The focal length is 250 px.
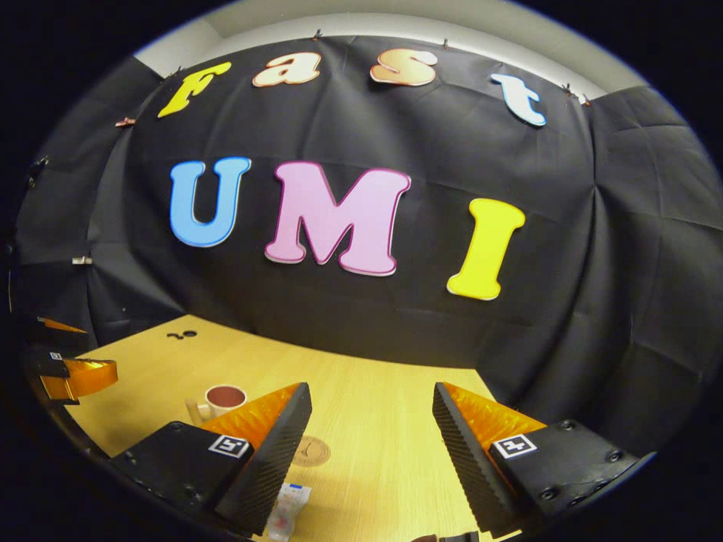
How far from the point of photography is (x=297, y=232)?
2.207 feet

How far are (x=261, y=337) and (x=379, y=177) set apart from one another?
27.70 inches

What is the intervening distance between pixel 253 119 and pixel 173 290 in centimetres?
75.6

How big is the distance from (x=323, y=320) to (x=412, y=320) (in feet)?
0.89

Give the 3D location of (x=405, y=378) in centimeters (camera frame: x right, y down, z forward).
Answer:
(12.9, 35.4, 64.4)

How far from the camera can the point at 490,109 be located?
0.53 m

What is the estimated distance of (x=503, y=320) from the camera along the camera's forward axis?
68.3cm

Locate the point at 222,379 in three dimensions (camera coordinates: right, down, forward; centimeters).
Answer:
(-34.7, 30.3, 48.7)

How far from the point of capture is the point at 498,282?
0.66m

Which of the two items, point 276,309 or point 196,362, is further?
point 276,309

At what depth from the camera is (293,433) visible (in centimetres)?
9.7

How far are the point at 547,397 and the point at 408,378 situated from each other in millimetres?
501

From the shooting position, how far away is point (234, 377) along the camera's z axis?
51.1 cm

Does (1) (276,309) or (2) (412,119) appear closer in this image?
(2) (412,119)

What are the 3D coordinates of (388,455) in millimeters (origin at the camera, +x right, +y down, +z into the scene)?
(47, 377, 325)

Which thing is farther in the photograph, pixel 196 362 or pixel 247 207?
pixel 247 207

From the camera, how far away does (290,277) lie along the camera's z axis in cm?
71.2

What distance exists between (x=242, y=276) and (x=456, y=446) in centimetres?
77.3

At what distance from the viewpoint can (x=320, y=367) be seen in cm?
66.4

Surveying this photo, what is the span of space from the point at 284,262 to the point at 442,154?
1.884 feet

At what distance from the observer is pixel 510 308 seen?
0.67m
